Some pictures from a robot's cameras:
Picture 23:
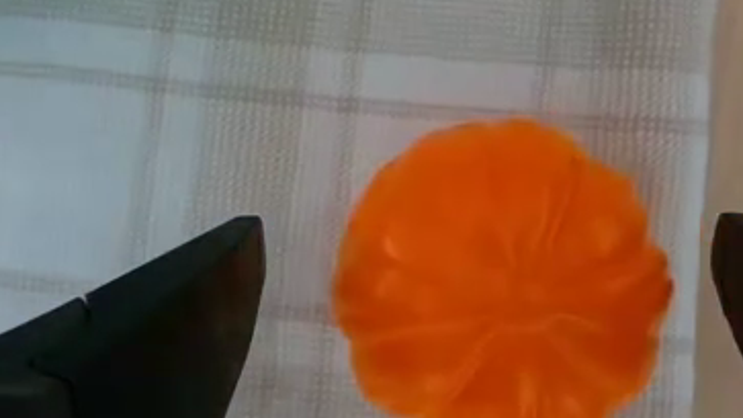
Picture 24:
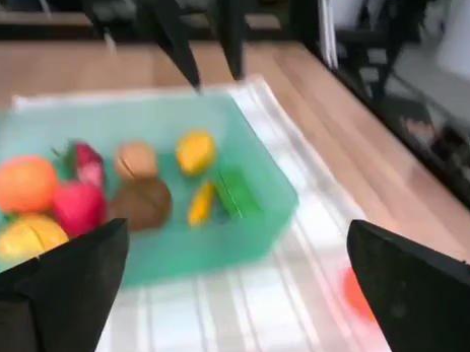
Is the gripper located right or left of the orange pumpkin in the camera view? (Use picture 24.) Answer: right
